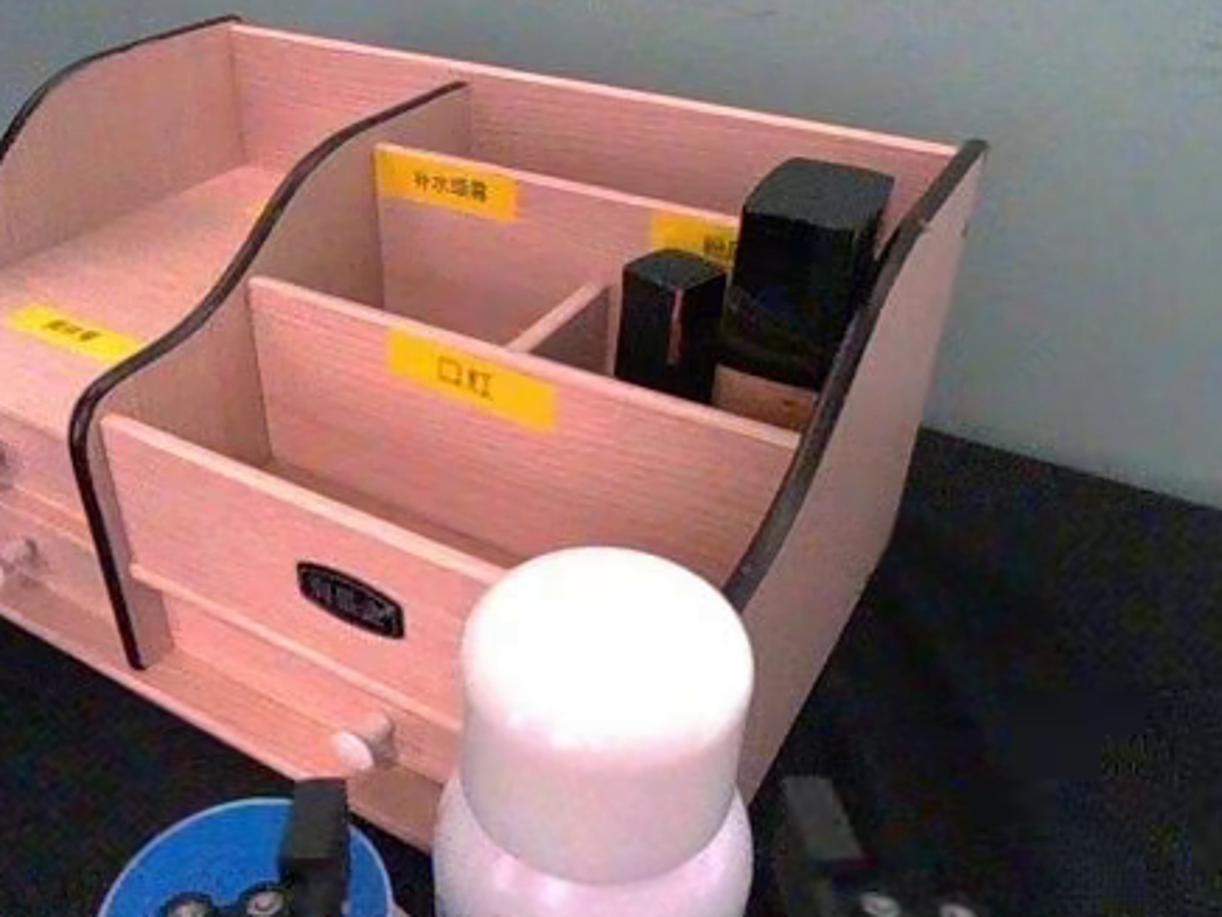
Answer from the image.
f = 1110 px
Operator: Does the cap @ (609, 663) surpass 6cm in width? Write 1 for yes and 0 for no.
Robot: 0
